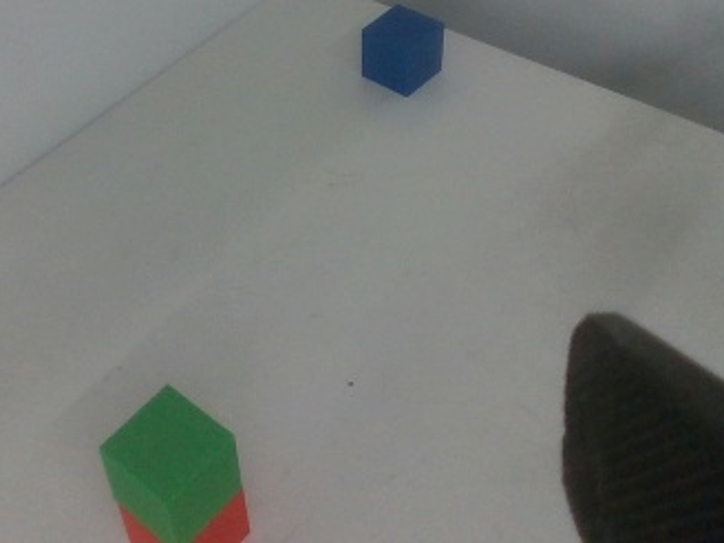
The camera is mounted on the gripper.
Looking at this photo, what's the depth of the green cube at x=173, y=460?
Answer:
0.501 metres
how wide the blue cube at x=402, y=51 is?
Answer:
0.075 metres
